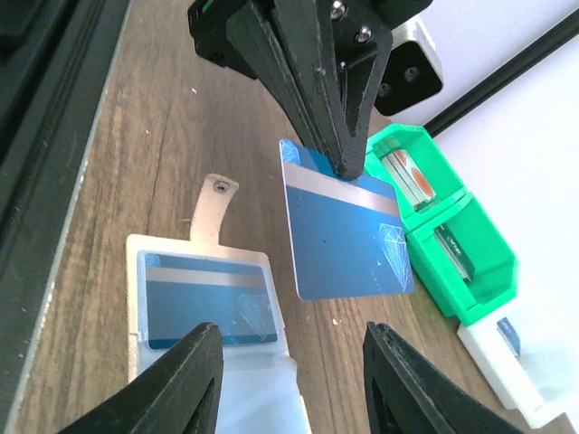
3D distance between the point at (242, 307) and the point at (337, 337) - 9.6 centimeters
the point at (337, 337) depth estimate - 27.9 centimeters
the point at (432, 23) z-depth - 65.6 centimeters
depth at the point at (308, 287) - 10.9 centimeters
